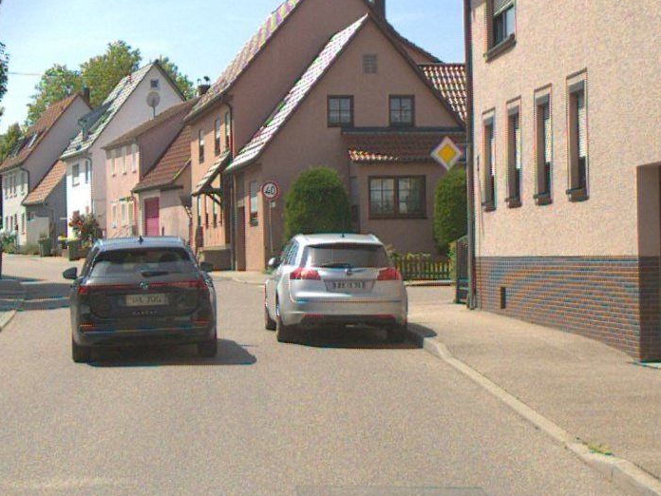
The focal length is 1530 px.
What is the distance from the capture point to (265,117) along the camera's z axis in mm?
55568

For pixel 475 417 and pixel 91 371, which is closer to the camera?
pixel 475 417

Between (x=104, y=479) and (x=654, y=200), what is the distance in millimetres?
10115

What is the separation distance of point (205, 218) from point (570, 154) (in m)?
42.9

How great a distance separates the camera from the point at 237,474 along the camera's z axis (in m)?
9.68

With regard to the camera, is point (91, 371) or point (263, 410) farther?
point (91, 371)

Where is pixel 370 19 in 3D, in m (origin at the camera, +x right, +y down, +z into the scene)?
(1.34, -7.27, 51.41)

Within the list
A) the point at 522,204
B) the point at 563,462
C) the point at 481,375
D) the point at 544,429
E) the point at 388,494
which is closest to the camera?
the point at 388,494

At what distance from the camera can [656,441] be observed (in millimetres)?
10818

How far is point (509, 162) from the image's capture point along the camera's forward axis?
80.2 ft

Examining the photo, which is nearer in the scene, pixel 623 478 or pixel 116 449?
pixel 623 478

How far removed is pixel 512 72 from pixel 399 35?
108 ft

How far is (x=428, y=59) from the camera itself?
5388cm

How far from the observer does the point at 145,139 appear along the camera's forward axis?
77.0 meters

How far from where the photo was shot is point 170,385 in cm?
1509

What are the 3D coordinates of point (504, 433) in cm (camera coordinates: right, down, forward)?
(131, 134, 1174)

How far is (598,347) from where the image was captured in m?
18.6

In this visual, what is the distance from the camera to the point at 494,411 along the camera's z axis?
13.1 metres

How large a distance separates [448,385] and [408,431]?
353cm

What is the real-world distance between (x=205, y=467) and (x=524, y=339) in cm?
997

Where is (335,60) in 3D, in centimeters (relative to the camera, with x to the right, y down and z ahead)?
(16, -593, 5103)

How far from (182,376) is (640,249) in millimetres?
5660

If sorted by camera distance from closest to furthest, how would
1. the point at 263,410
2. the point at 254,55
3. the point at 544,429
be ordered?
1. the point at 544,429
2. the point at 263,410
3. the point at 254,55
